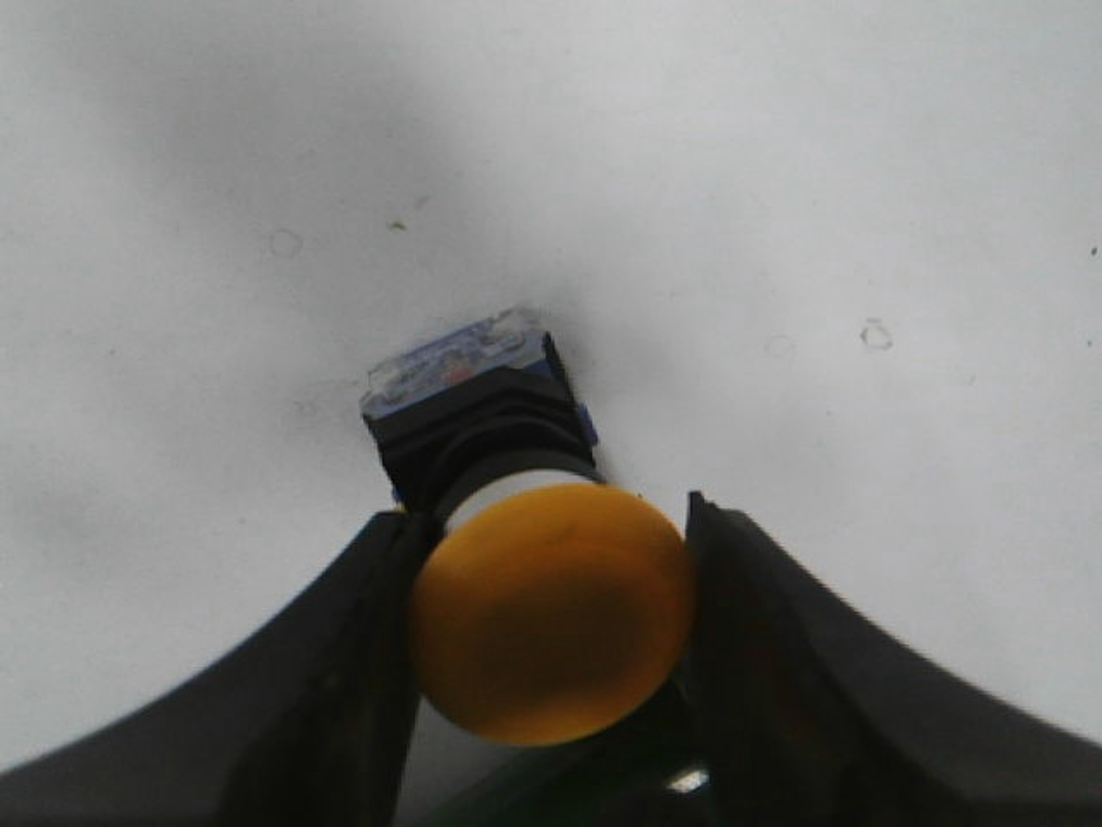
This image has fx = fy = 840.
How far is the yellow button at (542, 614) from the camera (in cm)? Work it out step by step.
True size ≈ 3.7 cm
Opposite edges: (410, 614), (693, 614)
Apparent size = 693 - 410 = 283 px
Depth = focal length × true size / apparent size = 840 × 3.7 / 283 = 11.0 cm
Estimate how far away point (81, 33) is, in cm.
13.7
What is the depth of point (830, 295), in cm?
18.6
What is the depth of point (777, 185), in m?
0.174
